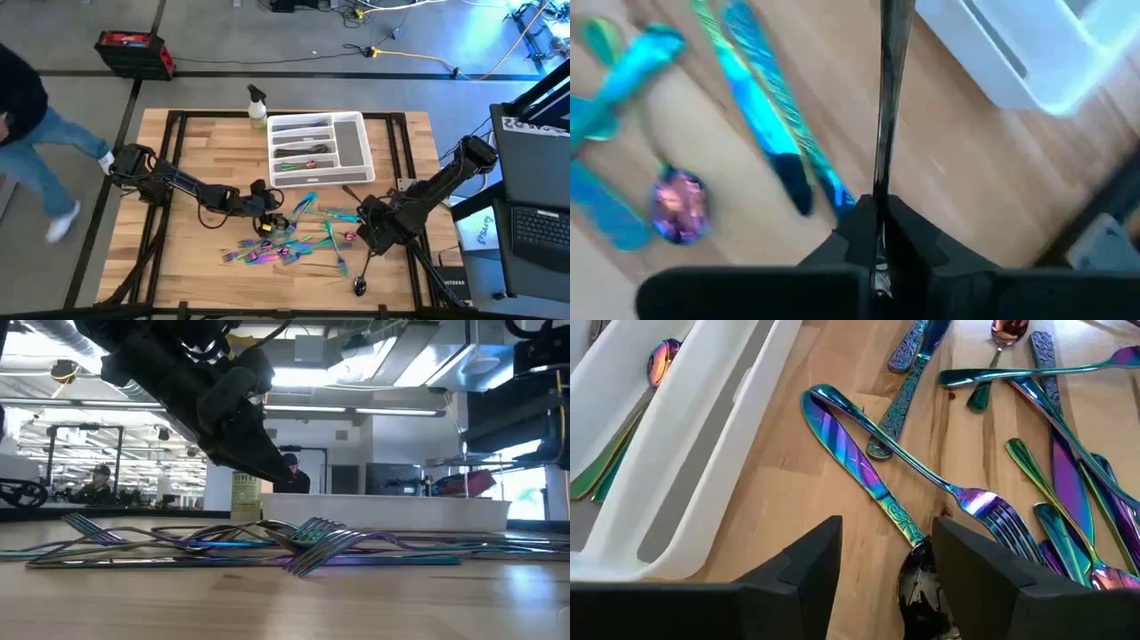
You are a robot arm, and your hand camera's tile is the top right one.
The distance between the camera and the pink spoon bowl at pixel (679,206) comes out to 0.156 m.
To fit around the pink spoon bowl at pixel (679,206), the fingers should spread 0.030 m.
